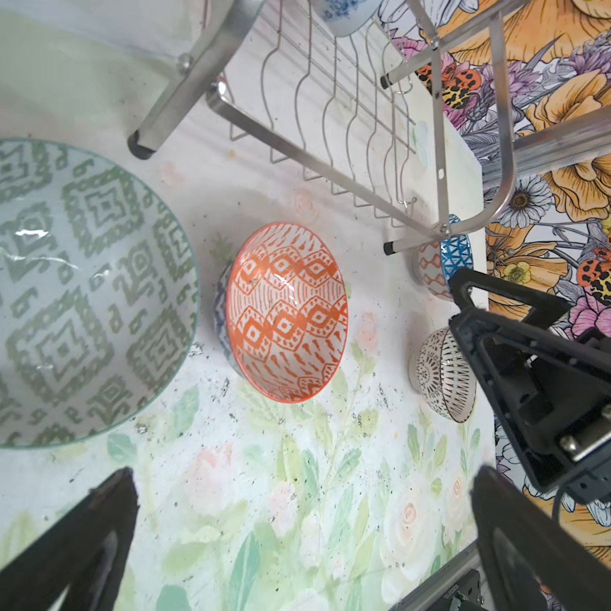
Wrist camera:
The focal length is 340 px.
What offset, measured in the gripper's frame, separates the fingertips from the grey-green bowl located at column 17, row 293? No need to be exact. left: 141 millimetres; up: 12 millimetres; forward: 92 millimetres
